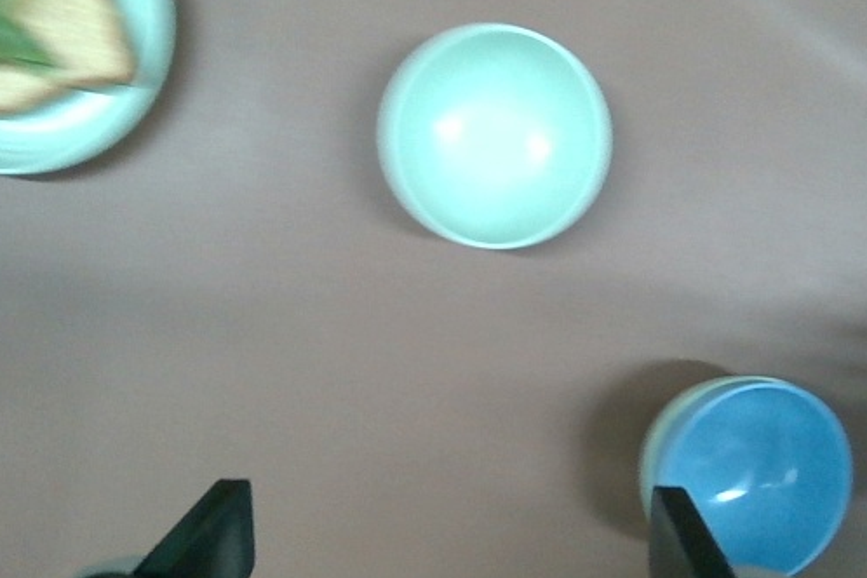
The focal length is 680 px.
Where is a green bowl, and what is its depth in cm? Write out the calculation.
Pixel: (491, 136)
Edge pixels: (494, 23), (494, 249)
Size in the image = 249 - 23 = 226 px
Real size: about 13.8 cm
Distance = focal length * real size / size in the image = 680 * 13.8 / 226 = 41.5 cm
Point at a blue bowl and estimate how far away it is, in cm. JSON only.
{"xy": [751, 472], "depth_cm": 47.6}
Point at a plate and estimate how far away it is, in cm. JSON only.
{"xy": [148, 0], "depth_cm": 42.6}
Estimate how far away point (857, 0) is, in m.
0.48
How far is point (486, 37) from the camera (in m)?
0.41
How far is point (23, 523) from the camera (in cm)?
45.4
